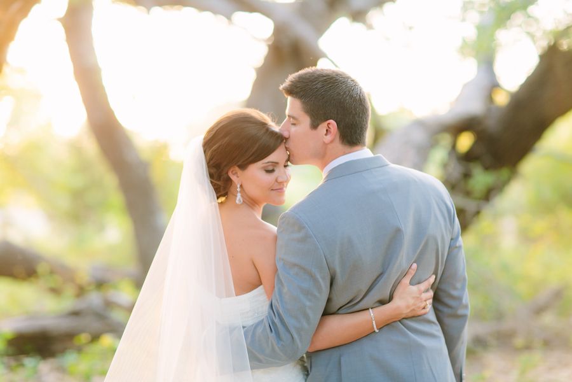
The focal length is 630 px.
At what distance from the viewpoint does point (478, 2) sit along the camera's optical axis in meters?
4.84

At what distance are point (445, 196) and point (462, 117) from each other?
13.1 ft

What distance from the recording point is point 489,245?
319 inches

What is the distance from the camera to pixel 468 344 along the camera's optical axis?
23.0 feet

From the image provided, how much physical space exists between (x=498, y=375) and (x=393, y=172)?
460 cm

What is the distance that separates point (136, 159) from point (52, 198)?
9280 mm

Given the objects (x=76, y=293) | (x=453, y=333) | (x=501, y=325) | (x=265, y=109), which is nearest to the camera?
(x=453, y=333)

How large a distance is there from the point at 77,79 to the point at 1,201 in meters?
8.70

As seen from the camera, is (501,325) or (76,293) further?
(76,293)

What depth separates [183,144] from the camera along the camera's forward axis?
10.5m

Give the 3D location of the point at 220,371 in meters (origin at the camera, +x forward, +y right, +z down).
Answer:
(2.37, -0.25, 0.68)

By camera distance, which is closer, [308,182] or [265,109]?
[265,109]

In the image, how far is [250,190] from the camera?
252 centimetres

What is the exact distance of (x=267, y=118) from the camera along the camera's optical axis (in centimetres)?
253

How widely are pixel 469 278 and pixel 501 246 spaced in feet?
11.7

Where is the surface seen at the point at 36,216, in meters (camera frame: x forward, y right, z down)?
(20.12, -7.99, 0.82)

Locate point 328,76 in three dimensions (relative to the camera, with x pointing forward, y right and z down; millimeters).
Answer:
(2326, 156, -425)

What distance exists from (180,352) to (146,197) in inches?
180

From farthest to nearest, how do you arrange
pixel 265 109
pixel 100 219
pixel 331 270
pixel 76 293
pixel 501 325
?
pixel 100 219 → pixel 76 293 → pixel 501 325 → pixel 265 109 → pixel 331 270

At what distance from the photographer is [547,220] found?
11.8m

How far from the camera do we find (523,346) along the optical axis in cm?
722

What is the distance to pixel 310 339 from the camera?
7.29ft
